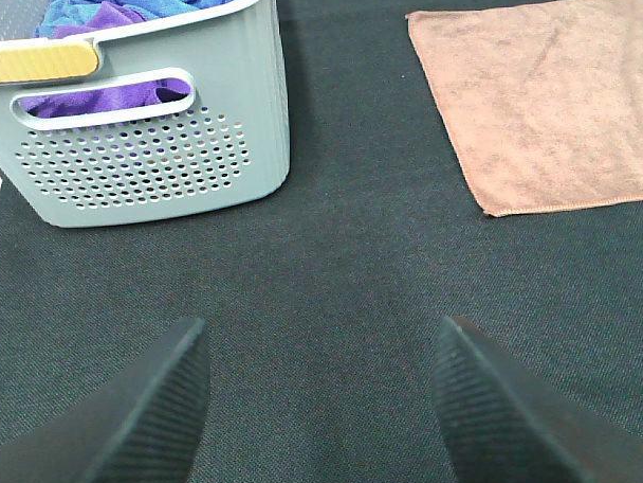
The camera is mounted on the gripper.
Pixel <218, 235> or pixel <33, 16>: which one is nearer the camera? pixel <218, 235>
Which is further into the scene, pixel <15, 27> or pixel <247, 392>? pixel <15, 27>
I want to know how far pixel <60, 110> is from the camera. [cm] 40.6
Depth of pixel <236, 127> from the viewer? [cm] 39.8
How far into the scene is pixel <258, 127>, counting from the camera? [cm] 40.8
Calculate the distance from pixel <236, 127> to pixel <247, 392>. [cm] 19.5
